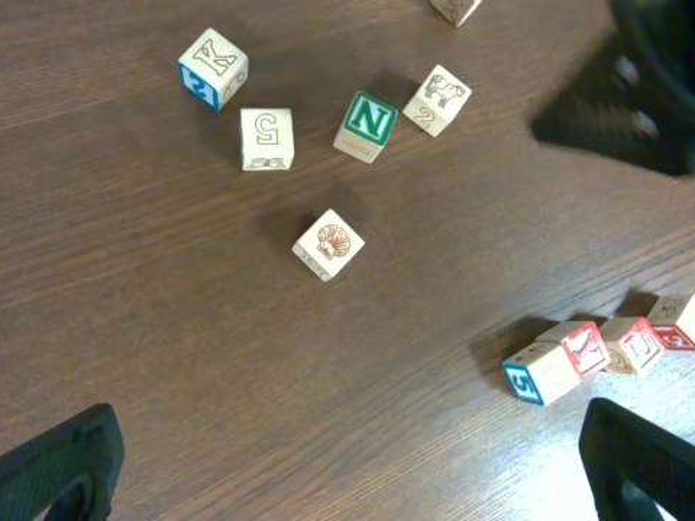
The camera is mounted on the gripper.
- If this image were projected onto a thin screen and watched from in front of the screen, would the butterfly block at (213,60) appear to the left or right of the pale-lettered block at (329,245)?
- Left
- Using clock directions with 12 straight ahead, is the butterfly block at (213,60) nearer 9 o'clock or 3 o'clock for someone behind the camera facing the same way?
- 9 o'clock
